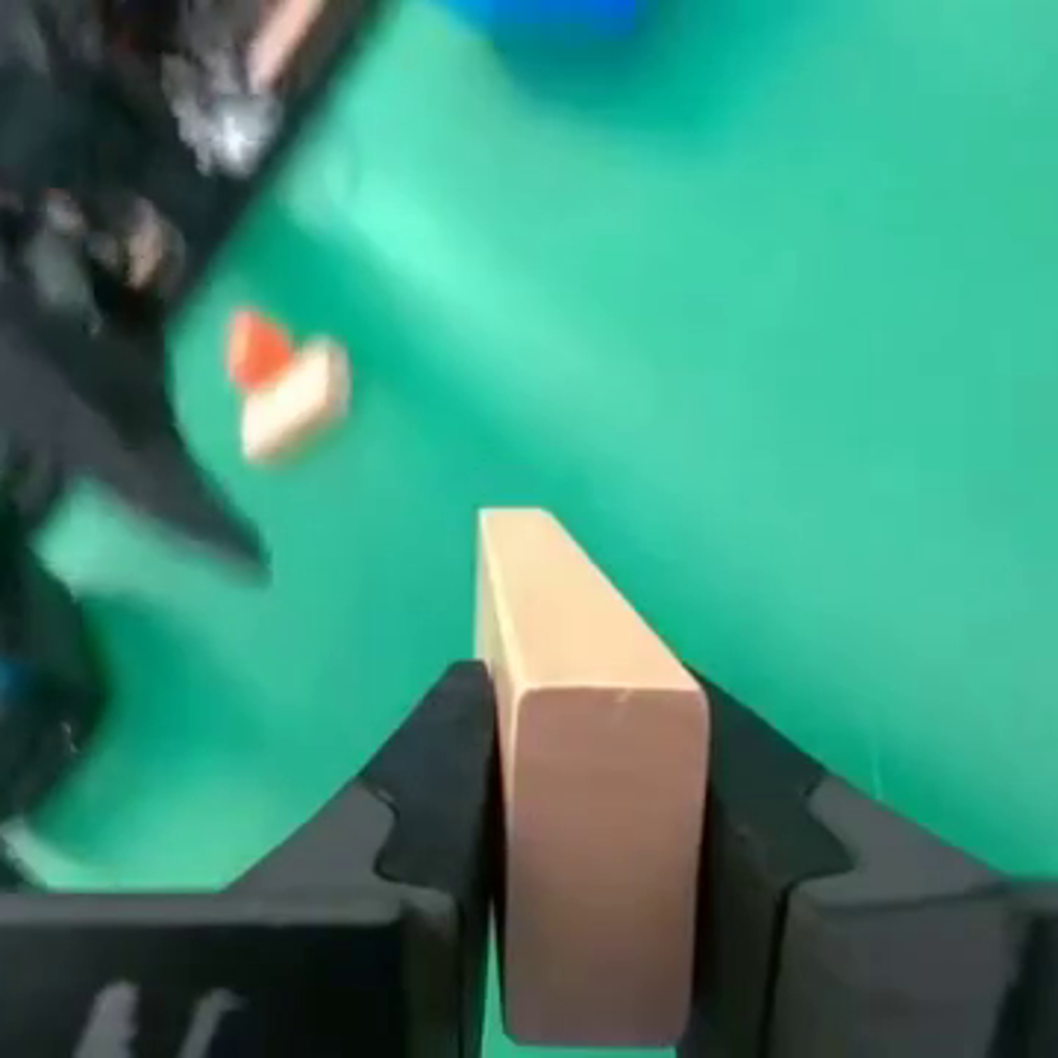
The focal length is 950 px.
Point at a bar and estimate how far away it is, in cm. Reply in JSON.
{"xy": [583, 736], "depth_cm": 7.2}
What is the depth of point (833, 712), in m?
0.221
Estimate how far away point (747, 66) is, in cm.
33.5
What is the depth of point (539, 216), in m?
0.385
